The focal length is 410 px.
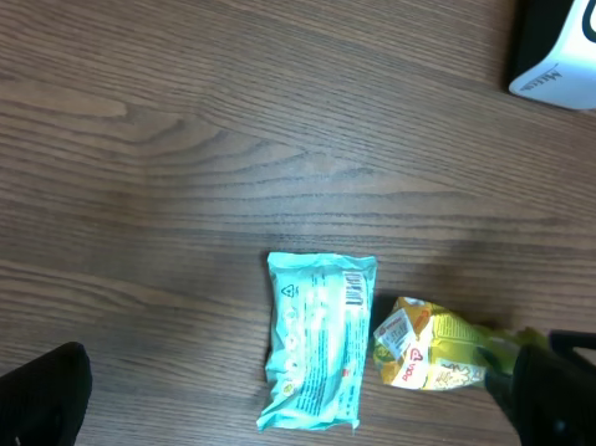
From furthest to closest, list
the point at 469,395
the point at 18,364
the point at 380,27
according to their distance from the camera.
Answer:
the point at 469,395 > the point at 380,27 > the point at 18,364

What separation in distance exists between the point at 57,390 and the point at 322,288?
217 mm

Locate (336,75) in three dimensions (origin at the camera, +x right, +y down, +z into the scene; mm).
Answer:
(30, -114, 310)

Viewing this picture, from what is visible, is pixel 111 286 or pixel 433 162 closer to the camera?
pixel 111 286

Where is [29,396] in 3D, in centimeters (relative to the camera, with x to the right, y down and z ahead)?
(-5.0, 3.3, 7.5)

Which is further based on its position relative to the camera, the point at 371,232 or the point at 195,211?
the point at 371,232

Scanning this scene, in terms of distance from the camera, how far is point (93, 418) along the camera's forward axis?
0.28 m

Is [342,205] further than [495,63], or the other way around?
[495,63]

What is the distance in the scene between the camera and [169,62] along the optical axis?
0.940 ft

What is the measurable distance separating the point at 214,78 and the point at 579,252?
0.34 metres

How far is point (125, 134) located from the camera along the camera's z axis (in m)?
0.28

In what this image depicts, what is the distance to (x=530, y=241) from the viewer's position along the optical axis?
1.141 ft

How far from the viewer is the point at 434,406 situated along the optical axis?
1.100 ft

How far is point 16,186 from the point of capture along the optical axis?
0.887ft

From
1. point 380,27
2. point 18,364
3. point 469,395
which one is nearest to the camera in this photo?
point 18,364

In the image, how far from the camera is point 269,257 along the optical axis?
29.8cm

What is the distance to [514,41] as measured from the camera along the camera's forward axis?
0.34 m

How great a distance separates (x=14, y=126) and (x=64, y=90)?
41mm

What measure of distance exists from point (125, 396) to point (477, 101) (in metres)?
0.36

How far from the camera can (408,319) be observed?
281 mm

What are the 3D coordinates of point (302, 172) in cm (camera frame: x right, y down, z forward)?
(0.4, -3.9, 30.7)

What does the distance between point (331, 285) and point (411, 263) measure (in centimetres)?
7.8

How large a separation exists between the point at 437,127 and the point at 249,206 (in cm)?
16.5
